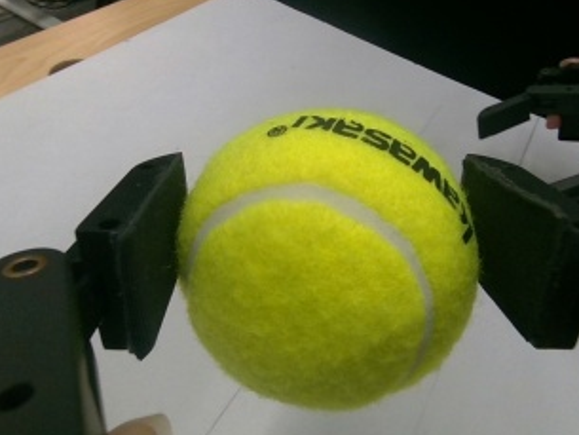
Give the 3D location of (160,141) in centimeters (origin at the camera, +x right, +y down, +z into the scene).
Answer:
(-10.4, -6.2, 33.5)

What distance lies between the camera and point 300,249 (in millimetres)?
70

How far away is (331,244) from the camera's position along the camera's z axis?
0.07 m

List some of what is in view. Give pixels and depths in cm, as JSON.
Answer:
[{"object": "yellow tennis ball", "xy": [325, 263], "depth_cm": 7.0}]

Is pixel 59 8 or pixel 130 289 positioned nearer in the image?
pixel 130 289

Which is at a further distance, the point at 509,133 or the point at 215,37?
the point at 215,37

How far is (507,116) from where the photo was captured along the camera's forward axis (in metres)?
0.32

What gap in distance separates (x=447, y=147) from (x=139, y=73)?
299mm

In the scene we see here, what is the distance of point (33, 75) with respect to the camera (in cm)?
40.4

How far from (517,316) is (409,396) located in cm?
17.2

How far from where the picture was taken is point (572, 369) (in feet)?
0.86

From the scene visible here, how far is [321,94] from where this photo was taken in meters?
0.41

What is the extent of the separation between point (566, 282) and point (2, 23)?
83.48 inches

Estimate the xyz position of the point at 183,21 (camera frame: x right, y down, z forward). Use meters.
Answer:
(-0.119, -0.220, 0.464)

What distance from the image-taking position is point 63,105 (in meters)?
0.35

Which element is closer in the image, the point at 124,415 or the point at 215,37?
the point at 124,415

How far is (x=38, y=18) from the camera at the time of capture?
1648 millimetres

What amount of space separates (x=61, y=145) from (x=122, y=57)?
0.13 meters
